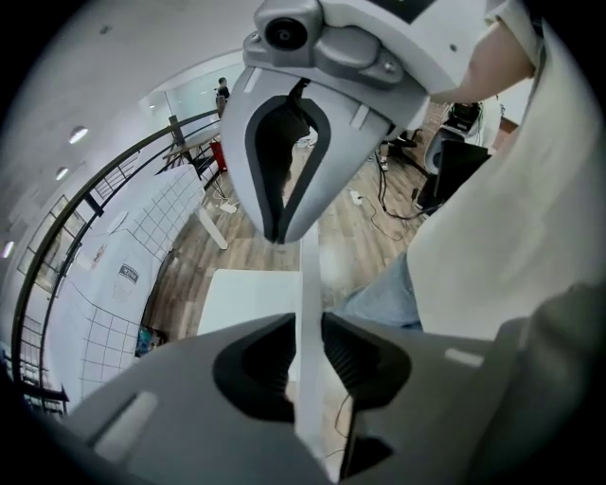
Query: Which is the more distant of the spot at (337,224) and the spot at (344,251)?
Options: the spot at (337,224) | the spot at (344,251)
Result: the spot at (337,224)
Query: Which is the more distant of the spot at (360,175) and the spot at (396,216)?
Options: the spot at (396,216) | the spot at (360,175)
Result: the spot at (360,175)
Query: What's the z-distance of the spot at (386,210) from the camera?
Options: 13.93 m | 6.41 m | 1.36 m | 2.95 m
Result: 1.36 m
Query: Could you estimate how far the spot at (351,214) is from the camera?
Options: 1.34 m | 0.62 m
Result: 1.34 m
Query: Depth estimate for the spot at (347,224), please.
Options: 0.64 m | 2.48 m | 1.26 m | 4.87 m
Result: 1.26 m
